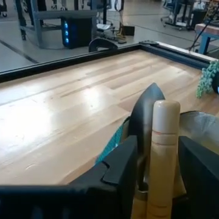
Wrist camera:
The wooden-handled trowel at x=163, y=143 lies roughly 0.8 centimetres from the fingertips.
